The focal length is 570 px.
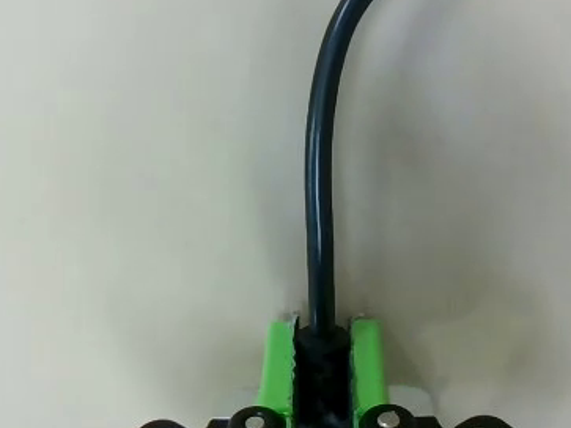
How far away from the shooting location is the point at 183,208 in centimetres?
16.3

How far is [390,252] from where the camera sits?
151 millimetres

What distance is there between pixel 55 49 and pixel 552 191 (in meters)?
0.15

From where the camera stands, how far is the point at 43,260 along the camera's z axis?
0.18 meters

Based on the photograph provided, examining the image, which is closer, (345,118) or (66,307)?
(345,118)

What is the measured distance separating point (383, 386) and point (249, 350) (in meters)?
0.05

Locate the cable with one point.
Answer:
(316, 161)

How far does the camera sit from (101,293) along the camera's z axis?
0.17 meters

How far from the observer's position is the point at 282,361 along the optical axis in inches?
5.19

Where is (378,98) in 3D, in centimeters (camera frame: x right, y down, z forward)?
(2.4, -3.0, 14.6)

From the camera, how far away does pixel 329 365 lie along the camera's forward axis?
13.7 centimetres

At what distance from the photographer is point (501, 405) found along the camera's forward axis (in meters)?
0.15

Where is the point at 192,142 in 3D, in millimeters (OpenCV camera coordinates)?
(-26, -20, 160)

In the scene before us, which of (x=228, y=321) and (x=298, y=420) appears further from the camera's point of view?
(x=228, y=321)

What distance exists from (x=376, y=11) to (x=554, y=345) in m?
0.10

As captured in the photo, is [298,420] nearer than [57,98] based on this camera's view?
Yes

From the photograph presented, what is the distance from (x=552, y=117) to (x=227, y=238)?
3.74 inches

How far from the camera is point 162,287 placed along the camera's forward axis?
16.9 cm
